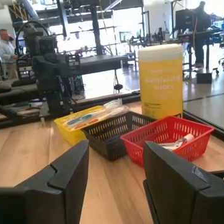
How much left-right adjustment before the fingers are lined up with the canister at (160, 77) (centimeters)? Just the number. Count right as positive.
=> 12.8
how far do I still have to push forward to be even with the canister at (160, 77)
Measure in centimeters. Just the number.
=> 38.0
